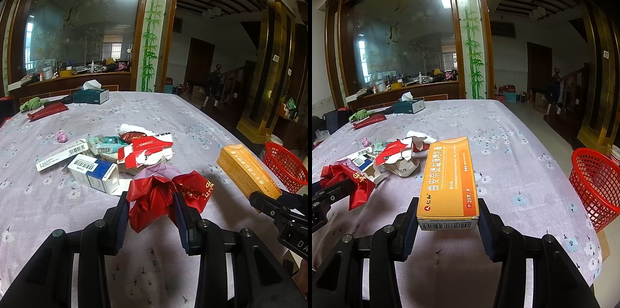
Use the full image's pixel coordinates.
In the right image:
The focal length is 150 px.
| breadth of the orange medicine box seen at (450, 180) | 1.8 in |
